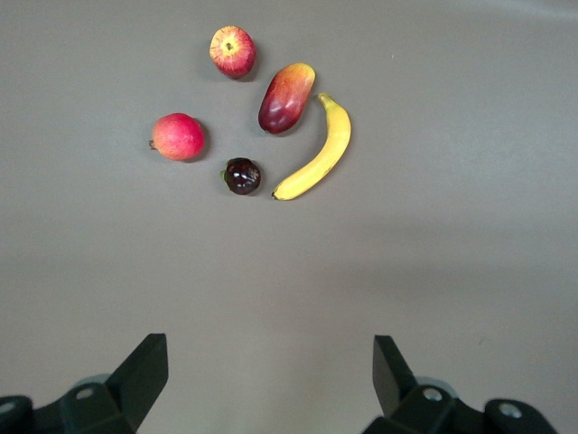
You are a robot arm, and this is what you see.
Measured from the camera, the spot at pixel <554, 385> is 25 inches away.
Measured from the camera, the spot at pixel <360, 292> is 25 inches away.
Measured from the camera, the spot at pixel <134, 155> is 24 inches away.
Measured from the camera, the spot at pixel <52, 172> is 24 inches away.
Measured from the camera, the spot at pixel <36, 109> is 24 inches away.
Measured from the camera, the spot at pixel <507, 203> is 24 inches away.
